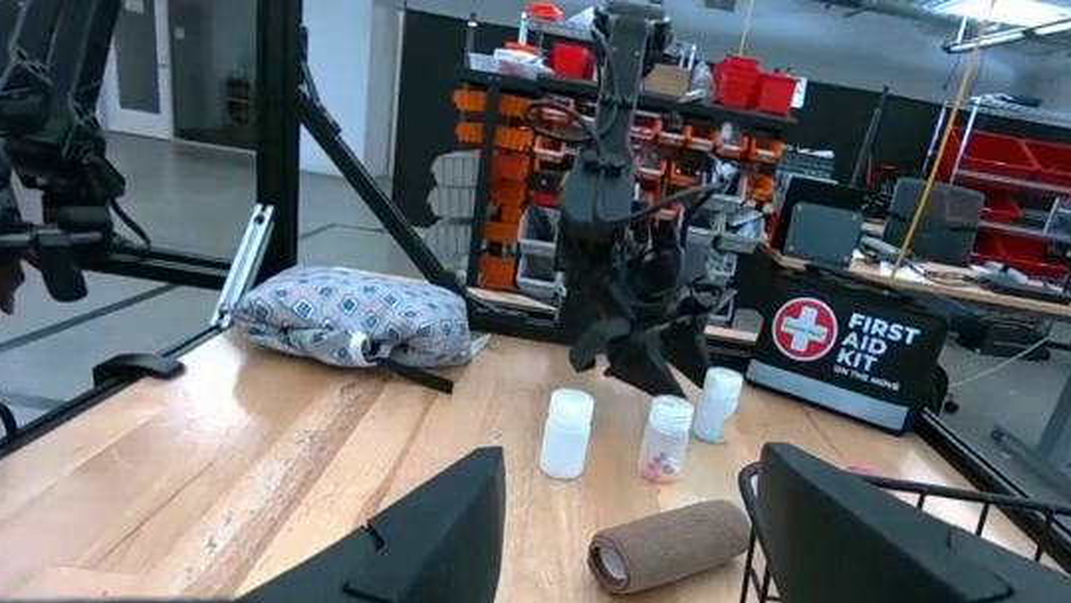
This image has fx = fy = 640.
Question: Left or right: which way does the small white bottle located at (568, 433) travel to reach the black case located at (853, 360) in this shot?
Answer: right

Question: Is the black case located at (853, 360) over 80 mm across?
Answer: Yes.

